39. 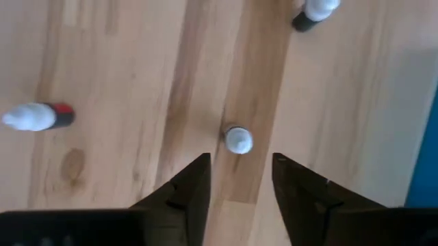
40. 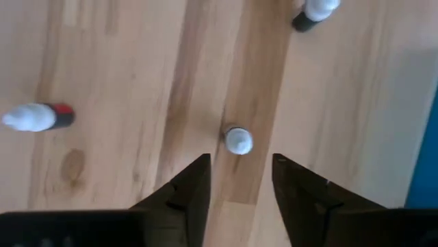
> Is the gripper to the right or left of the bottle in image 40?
right
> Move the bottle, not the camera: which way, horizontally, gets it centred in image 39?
right
